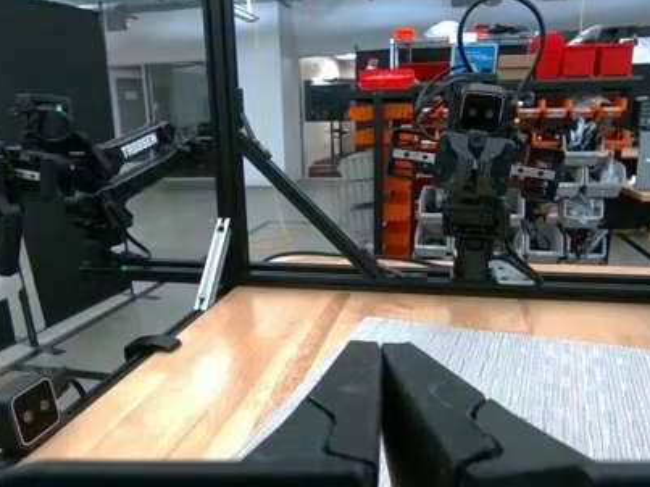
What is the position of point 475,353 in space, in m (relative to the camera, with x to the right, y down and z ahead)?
(0.161, 0.119, 0.558)

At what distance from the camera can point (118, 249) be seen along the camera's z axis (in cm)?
90.8

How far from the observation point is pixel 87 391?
0.501 m

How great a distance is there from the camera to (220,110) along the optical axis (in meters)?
0.747

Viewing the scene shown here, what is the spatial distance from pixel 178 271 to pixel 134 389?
347mm

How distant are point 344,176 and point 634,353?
249.8cm

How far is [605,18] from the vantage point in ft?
12.898

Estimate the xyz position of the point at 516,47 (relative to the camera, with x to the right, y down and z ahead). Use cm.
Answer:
(80.5, -82.1, 221.2)

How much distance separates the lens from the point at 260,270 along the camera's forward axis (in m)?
0.832

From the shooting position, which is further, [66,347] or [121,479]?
[66,347]

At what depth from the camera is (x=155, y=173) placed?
0.799m

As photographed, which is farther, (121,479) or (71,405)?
(71,405)

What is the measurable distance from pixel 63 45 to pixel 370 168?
1.637 meters

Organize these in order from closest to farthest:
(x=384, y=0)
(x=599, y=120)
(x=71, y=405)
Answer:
(x=71, y=405) < (x=599, y=120) < (x=384, y=0)

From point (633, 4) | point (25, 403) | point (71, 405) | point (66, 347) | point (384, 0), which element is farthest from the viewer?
point (384, 0)

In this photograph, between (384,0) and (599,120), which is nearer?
(599,120)

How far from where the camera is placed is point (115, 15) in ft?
15.281

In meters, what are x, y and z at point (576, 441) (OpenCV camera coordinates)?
(0.197, 0.155, 0.400)

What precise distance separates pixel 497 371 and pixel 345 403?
0.489 m

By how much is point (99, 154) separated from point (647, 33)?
4.128 meters

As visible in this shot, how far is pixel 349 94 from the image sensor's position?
9.318 feet

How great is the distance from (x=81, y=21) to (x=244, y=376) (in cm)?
272.3

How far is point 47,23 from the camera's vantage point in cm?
244.6
